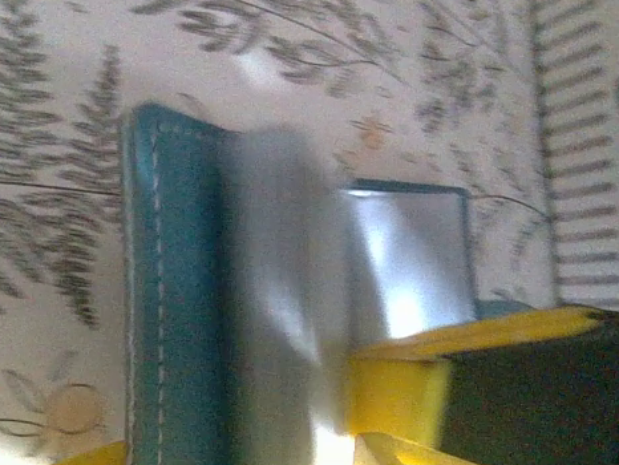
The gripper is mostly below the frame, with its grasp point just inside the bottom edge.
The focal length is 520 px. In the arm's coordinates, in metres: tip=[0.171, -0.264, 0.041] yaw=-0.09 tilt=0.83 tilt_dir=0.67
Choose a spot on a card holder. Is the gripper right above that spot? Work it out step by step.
Card holder: pixel (174, 354)
Where the gripper would land: (205, 446)
Offset right in the image ≈ -0.006 m
Offset up in the image ≈ 0.020 m
Image right, in the arm's axes = (cos(yaw), sin(yaw)) = (cos(-0.09), sin(-0.09)) = (0.996, -0.090)
Image up, in the arm's axes = (-sin(yaw), cos(yaw)) = (0.090, 0.996)
Move = offset right · image right + offset up · image up = -0.006 · (0.996, -0.090) + 0.020 · (0.090, 0.996) = (-0.004, 0.020) m
Target = tip + move = (0.171, -0.264) + (-0.004, 0.020) = (0.167, -0.244) m
Distance to move = √((-0.004)² + 0.020²) = 0.02040 m
Lined up (within 0.02 m)? 0.02040 ≥ 0.02, so no
